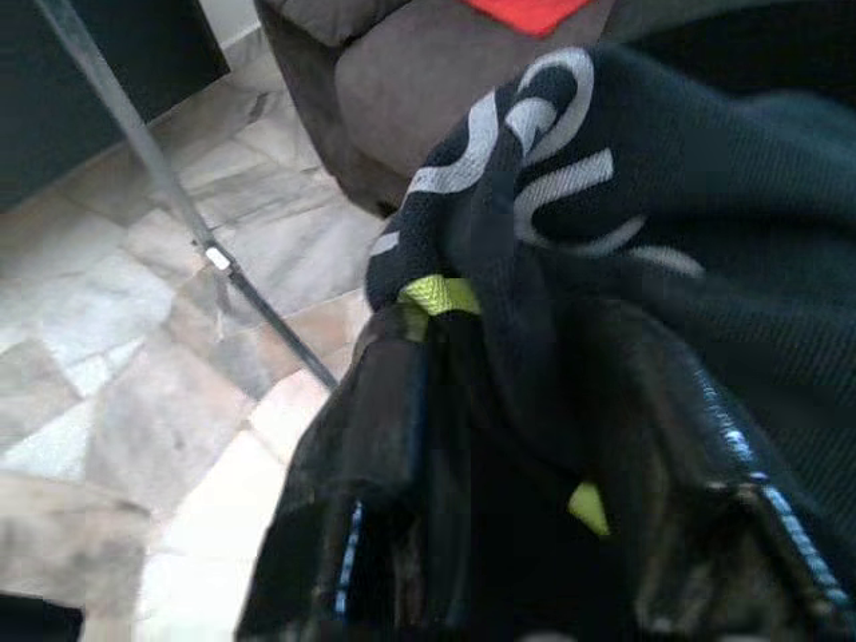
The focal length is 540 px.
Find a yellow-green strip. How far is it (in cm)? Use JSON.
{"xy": [442, 296], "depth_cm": 8.6}
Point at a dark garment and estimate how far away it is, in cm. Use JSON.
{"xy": [642, 202], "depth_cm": 10.1}
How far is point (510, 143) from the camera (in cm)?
8.5
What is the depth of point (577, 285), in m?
0.103
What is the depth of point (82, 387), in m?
1.064
